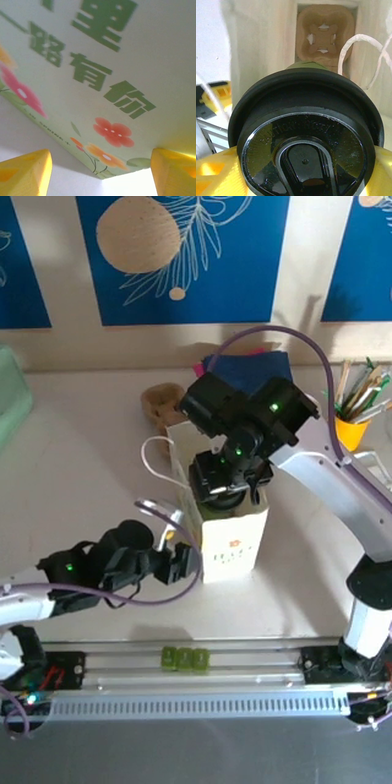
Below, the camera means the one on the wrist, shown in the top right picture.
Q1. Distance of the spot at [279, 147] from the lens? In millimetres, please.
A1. From the look of it, the spot at [279, 147] is 75 mm from the camera.

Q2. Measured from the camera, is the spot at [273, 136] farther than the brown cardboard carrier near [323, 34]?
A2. nope

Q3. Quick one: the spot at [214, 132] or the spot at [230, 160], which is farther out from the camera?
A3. Checking the spot at [230, 160] against the spot at [214, 132], the farther from the camera turns out to be the spot at [214, 132].

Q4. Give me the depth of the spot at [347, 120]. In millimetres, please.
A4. The distance between the lens and the spot at [347, 120] is 67 mm.

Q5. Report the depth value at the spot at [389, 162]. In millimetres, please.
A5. From the look of it, the spot at [389, 162] is 69 mm from the camera.

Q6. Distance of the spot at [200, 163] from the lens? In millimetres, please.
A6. The spot at [200, 163] has a depth from the camera of 75 mm.

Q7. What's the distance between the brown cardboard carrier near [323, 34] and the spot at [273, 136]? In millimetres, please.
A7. The spot at [273, 136] lies at a distance from the brown cardboard carrier near [323, 34] of about 299 mm.

